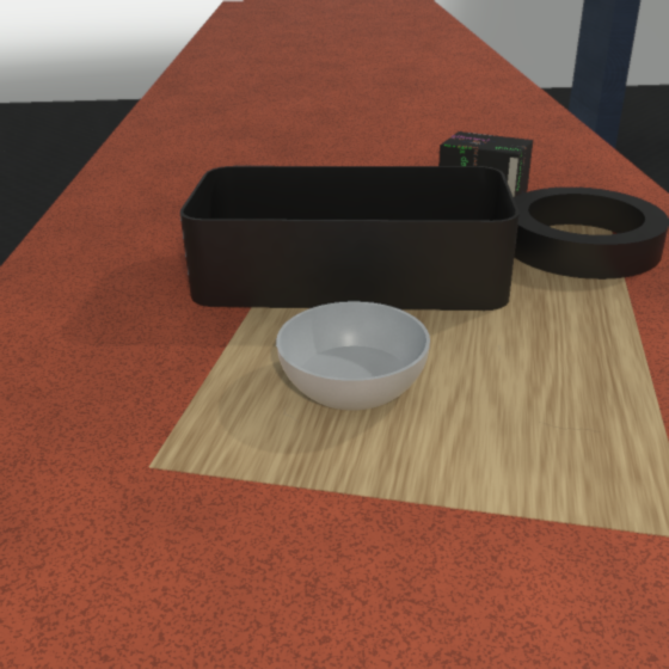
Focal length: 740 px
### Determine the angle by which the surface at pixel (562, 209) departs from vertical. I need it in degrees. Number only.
0

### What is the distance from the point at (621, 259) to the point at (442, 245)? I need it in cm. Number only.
12.7

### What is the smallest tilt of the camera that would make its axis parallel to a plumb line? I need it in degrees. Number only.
60

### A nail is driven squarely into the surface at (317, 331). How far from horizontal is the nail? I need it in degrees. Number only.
23

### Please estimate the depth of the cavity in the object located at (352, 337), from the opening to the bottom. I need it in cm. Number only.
2.2

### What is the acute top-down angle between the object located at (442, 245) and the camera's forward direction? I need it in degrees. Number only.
86

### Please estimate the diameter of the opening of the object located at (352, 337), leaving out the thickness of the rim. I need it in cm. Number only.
7.2

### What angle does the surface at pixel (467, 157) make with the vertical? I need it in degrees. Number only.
0

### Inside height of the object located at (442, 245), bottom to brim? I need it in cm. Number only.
5.4

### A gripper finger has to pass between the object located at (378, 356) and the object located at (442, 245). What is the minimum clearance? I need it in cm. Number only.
3.8

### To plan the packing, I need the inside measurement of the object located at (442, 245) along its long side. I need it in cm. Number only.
19.2

